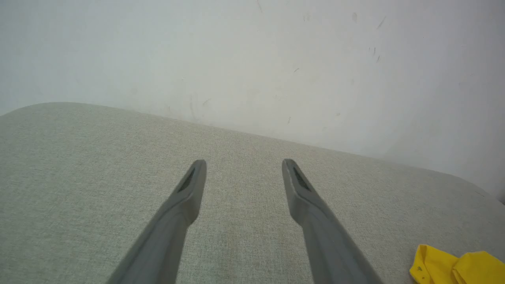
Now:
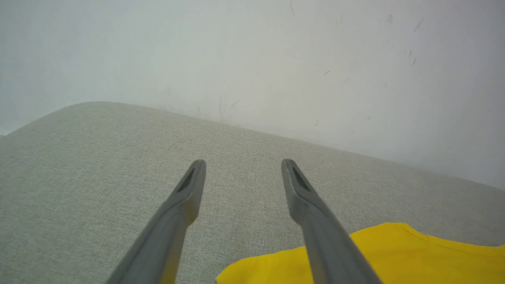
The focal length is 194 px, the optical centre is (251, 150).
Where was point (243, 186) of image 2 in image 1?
[209, 187]
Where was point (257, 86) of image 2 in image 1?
[227, 84]
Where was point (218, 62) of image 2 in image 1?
[186, 59]
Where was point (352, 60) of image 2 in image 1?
[320, 58]
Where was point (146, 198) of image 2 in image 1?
[100, 207]
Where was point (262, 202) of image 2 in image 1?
[228, 203]
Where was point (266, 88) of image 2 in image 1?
[237, 86]
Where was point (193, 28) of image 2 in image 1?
[158, 23]
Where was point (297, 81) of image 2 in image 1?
[267, 78]
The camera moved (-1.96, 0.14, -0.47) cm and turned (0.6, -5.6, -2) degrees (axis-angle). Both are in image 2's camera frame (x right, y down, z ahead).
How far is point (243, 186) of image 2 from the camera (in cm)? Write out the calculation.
Match in image 1: (209, 187)
Lens distortion: small
Corrected for the turn = (209, 187) rotated by (-0.6, 5.6, 2) degrees = (227, 187)
Disparity in x = 227 − 243 = -16 px
Pixels from centre = 227 − 251 = -24 px
Depth = (focal length × move right − pixels from centre × move ahead) ÷ disparity = (194 × (-1.96) − (-24) × (-0.47)) ÷ (-16) = (-380.24 − 11.28) ÷ (-16) = -391.52 ÷ (-16) = 24.5 cm
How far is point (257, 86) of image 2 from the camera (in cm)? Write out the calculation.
Match in image 1: (227, 84)
Lens distortion: small
Corrected for the turn = (227, 84) rotated by (-0.6, 5.6, 2) degrees = (248, 86)
Disparity in x = 248 − 257 = -9 px, too small to triangulate
Depth by eye ≈ 49.6 cm
